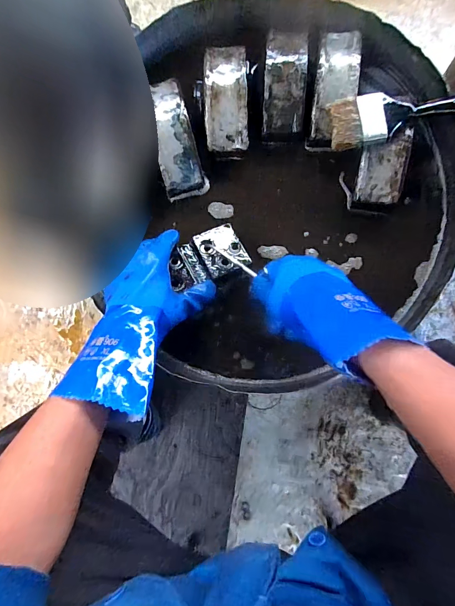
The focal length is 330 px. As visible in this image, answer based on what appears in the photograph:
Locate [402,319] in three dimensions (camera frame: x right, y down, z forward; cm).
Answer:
(25.4, 2.4, 48.0)

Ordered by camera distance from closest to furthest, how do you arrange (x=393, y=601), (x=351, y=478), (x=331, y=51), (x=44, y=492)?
(x=44, y=492)
(x=393, y=601)
(x=331, y=51)
(x=351, y=478)

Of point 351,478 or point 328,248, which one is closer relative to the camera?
point 328,248

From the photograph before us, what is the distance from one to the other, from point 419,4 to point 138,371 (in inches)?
47.66

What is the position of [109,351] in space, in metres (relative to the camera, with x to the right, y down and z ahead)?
(-0.122, 0.050, 0.341)

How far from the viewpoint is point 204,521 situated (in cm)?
81.5

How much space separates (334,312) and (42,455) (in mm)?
298

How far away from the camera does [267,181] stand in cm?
52.2

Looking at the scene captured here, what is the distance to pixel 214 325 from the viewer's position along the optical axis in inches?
20.49

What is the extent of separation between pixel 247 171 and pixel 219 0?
10.09 inches

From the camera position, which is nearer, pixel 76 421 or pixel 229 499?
pixel 76 421

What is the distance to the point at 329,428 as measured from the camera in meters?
0.804

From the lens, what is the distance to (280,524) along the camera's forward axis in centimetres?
79.4

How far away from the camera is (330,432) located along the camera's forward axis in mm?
804

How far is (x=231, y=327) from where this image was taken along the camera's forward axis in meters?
0.515

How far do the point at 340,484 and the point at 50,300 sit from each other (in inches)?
35.58

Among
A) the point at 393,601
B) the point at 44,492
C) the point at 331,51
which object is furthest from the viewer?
the point at 331,51

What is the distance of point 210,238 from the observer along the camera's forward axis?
0.474 m

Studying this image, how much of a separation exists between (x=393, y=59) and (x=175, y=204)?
15.17 inches

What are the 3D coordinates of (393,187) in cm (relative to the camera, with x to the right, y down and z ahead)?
(22.9, -16.0, 45.8)

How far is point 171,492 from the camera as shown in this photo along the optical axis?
828mm

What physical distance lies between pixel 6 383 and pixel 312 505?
85.8cm

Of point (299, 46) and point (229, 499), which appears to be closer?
point (299, 46)
